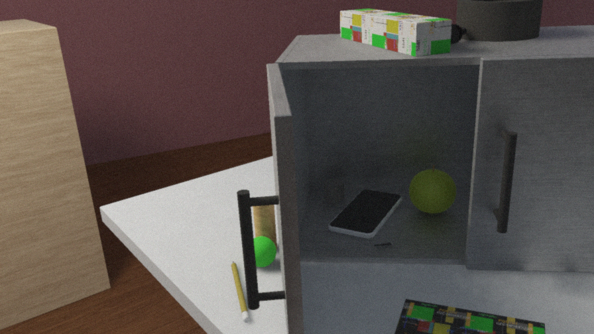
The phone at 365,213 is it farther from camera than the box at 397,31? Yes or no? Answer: Yes
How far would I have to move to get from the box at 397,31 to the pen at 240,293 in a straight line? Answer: Around 36.2 centimeters
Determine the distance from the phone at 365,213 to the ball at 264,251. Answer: Around 18.8 centimeters
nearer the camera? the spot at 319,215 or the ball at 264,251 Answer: The ball at 264,251
